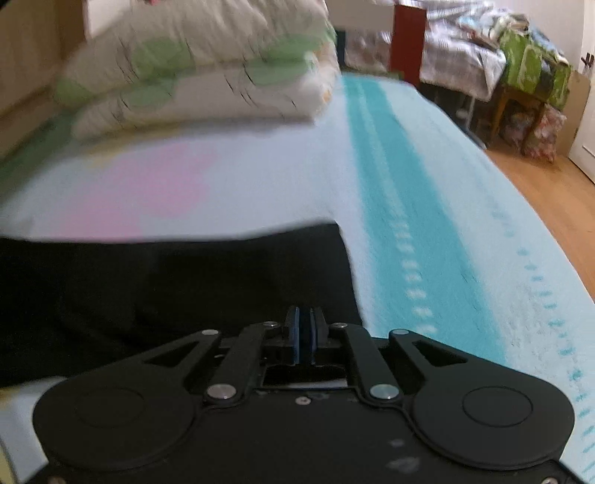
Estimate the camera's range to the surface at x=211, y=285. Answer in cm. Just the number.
21.8
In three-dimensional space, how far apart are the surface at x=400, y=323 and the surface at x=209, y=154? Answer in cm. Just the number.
35.2
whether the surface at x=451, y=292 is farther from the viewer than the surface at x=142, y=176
no
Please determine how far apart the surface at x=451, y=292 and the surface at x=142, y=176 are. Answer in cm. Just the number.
42.2
